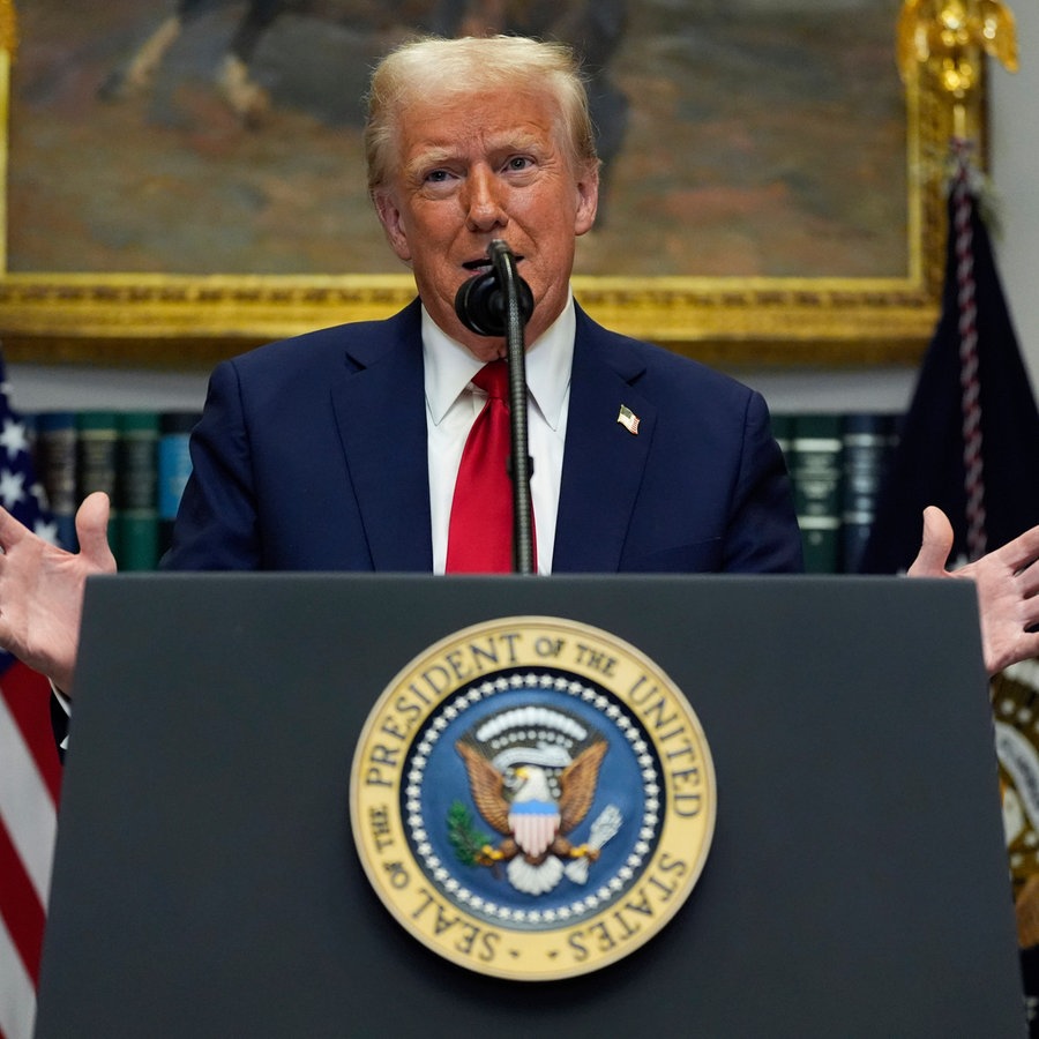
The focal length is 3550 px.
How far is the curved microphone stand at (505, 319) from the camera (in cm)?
360.4
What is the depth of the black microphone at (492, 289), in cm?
374.8
